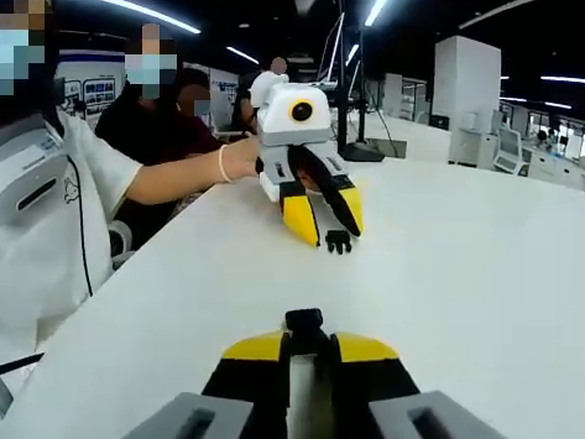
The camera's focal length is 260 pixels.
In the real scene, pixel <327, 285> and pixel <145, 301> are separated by 13.4 centimeters, point to point.
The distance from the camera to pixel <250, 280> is 18.7 centimeters.
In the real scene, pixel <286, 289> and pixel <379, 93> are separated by 590.9 centimeters, point to point.
